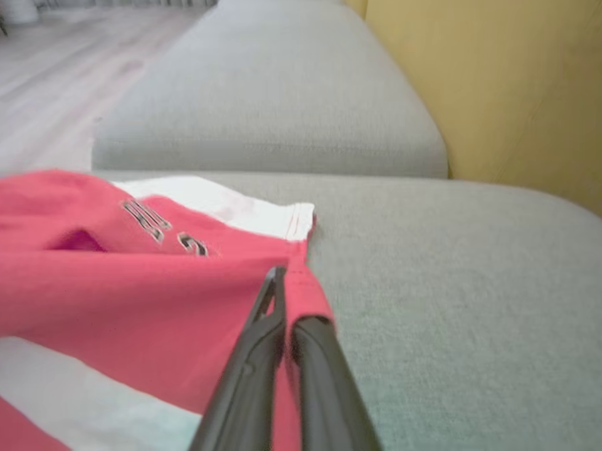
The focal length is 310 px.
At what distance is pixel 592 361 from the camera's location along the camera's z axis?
187 mm

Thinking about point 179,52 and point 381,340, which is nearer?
point 381,340

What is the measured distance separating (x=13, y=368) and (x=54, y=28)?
3.093 metres

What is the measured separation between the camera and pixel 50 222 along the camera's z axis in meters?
0.183

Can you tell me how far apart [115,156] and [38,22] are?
10.022ft

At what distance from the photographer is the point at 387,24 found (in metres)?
0.930

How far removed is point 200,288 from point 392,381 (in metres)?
0.114

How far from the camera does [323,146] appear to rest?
44.6 centimetres

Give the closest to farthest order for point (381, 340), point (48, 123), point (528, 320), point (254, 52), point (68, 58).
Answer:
point (381, 340)
point (528, 320)
point (254, 52)
point (48, 123)
point (68, 58)

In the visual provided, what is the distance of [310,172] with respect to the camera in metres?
0.449

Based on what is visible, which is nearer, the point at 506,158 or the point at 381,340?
the point at 381,340

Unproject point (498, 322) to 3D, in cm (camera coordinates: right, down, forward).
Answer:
(12.8, 6.3, 20.0)

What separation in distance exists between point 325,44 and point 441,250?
637 mm

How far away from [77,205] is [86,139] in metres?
1.094

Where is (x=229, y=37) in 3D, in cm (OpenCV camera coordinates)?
(-15.9, -41.8, 70.9)

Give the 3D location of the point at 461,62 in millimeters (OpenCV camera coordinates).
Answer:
(254, -257, 517)

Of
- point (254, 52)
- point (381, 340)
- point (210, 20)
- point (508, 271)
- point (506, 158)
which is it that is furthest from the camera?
point (210, 20)

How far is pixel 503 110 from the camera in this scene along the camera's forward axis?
42.3cm

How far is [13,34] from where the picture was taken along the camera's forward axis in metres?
2.096

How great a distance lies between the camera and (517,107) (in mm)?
407

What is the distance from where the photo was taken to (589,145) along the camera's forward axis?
39.4 centimetres

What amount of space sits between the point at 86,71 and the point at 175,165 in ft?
5.367

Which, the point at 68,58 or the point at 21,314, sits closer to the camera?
the point at 21,314
